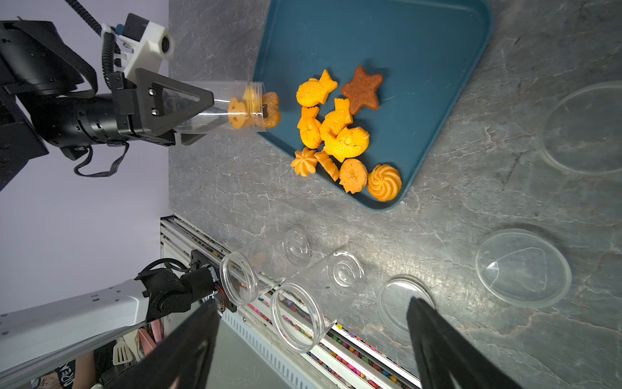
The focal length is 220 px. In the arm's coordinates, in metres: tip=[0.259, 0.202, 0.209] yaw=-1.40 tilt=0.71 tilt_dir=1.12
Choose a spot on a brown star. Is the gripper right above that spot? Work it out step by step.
Brown star: pixel (362, 88)
Spot straight below the gripper: (411, 224)
Error right in the picture ~ -0.055 m
Error up in the picture ~ 0.152 m
Picture right, in the arm's axes = (cos(yaw), sin(yaw)) = (cos(-1.40), sin(-1.40)) = (0.170, -0.985)
Picture up, in the arm's axes = (-sin(yaw), cos(yaw)) = (0.985, 0.170)
Move = error right * picture right + error up * picture up = -0.055 * (0.170, -0.985) + 0.152 * (0.985, 0.170) = (0.140, 0.080) m
New position = tip + move = (0.259, 0.202) + (0.140, 0.080) = (0.399, 0.282) m
Distance to move = sqrt(0.140**2 + 0.080**2) = 0.161 m
Lined up (within 0.02 m)? 0.161 >= 0.02, so no
